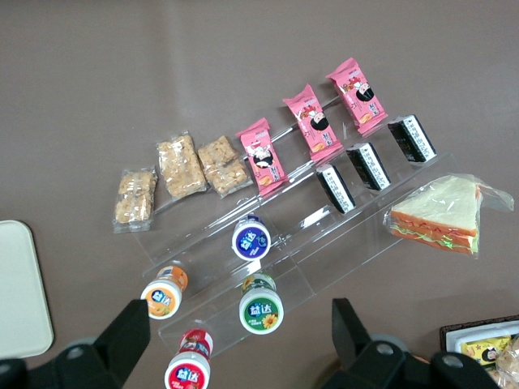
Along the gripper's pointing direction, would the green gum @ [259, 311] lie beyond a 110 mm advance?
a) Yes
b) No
a
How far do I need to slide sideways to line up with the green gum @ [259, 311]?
5 mm right
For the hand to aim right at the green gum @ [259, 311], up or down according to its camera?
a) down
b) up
a
